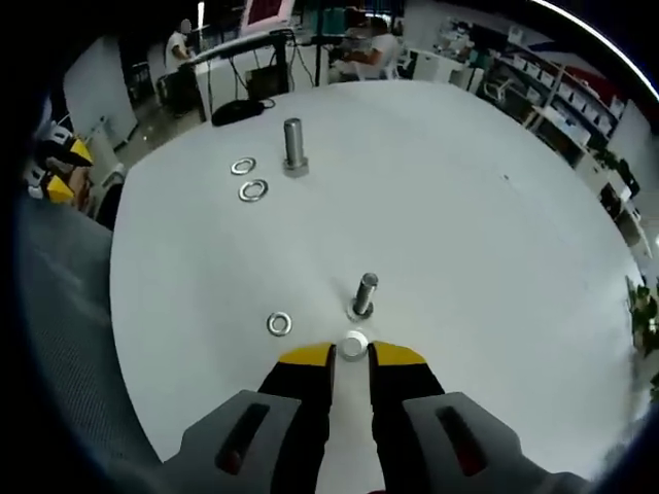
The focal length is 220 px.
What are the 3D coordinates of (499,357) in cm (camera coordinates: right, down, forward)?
(13.9, 10.1, 13.9)

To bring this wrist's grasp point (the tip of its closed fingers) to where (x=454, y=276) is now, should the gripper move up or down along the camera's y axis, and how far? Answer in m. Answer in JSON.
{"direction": "up", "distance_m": 0.027}

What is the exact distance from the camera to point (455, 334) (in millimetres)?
153

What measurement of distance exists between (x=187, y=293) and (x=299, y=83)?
2.104m

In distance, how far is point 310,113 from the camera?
352mm

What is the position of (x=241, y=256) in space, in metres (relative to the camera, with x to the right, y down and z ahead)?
(-0.094, 0.010, 0.182)

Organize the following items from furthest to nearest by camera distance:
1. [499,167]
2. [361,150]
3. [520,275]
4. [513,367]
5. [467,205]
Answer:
[499,167] > [361,150] > [467,205] > [520,275] > [513,367]

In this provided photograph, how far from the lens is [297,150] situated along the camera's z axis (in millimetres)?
220

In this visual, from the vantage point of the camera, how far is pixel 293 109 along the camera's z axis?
36.4cm

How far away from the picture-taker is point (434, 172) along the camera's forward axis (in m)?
0.267

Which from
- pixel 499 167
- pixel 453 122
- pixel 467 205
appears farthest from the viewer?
pixel 453 122

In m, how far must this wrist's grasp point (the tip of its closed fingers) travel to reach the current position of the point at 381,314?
0.039

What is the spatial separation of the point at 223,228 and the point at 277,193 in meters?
0.070

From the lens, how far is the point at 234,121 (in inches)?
13.24

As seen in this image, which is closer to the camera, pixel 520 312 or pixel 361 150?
pixel 520 312

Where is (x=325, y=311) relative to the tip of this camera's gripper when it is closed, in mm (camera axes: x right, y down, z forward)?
(-26, -5, 34)

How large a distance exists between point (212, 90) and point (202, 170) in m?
1.751

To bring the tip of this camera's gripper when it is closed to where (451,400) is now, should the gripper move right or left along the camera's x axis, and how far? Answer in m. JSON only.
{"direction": "right", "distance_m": 0.023}

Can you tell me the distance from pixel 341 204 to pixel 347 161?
79 millimetres

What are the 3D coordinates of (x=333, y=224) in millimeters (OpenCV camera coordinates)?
(-11, -20, 207)

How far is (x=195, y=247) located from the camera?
0.184 metres

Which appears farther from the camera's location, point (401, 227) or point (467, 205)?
point (467, 205)

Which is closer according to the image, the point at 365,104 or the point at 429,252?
the point at 429,252

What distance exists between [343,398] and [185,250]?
0.201 metres

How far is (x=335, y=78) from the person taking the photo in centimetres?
178.0

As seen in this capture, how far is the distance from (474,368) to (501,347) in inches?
1.51

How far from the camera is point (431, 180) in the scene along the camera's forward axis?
0.256 metres
